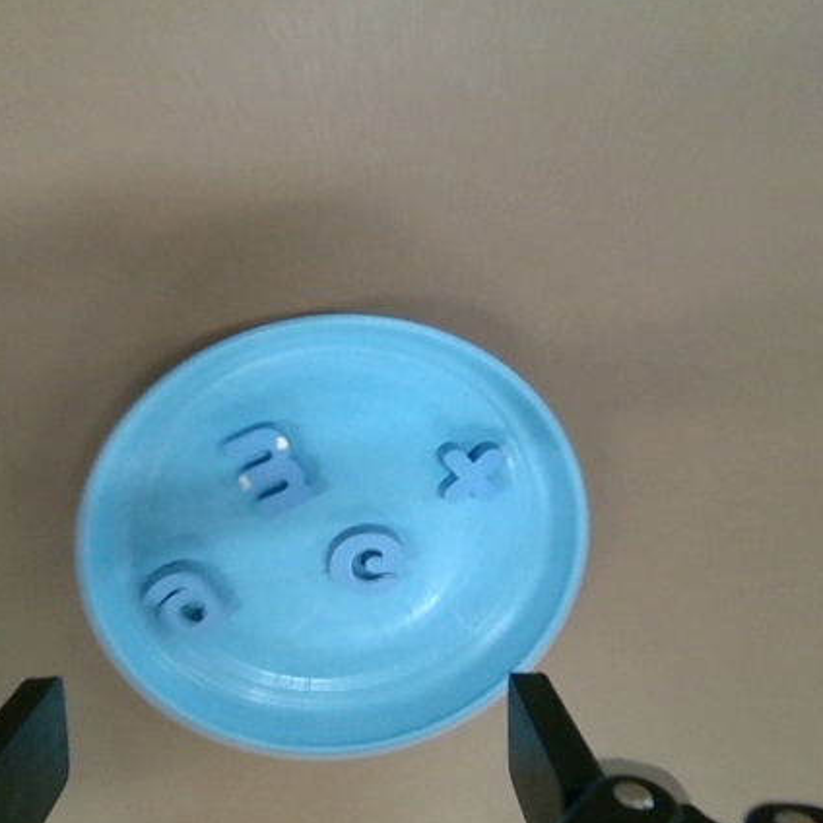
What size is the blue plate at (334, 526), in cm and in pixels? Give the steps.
Physical span ≈ 19.7 cm
Opposite edges: (78, 535), (587, 535)
Span in pixels = 587 − 78 = 509 px
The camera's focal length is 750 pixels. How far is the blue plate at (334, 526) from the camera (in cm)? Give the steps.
Distance = focal length × physical span ÷ span in pixels = 750 × 19.7 ÷ 509 = 29.0 cm
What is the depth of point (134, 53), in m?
0.246
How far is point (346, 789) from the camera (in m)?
0.371
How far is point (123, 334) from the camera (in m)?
0.280
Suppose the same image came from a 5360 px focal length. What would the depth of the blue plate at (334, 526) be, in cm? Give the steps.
Distance = focal length × physical span ÷ span in pixels = 5360 × 19.7 ÷ 509 = 207.4 cm
